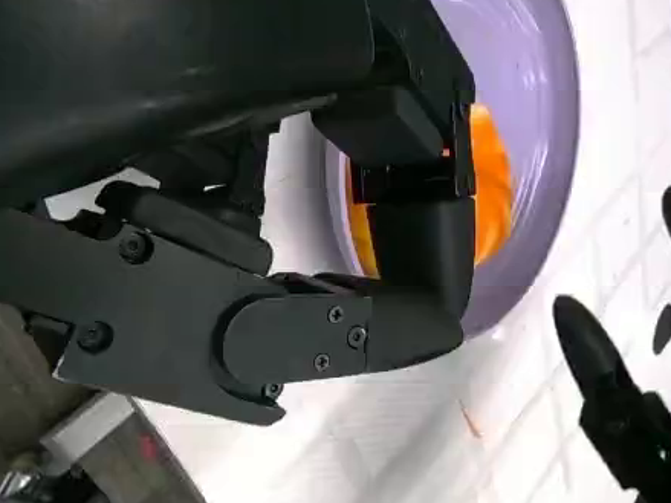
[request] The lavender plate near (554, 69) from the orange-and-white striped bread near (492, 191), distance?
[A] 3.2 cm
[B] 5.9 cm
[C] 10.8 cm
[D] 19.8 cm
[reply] [C] 10.8 cm
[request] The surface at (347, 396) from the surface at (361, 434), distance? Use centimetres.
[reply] 2.9 cm.
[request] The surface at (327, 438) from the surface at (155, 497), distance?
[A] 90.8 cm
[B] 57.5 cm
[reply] [A] 90.8 cm
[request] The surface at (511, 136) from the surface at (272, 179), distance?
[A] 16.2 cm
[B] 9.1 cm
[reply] [A] 16.2 cm
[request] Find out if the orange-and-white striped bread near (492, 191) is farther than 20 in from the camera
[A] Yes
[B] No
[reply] [B] No
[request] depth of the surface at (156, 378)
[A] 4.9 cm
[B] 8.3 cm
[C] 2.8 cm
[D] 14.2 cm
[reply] [B] 8.3 cm
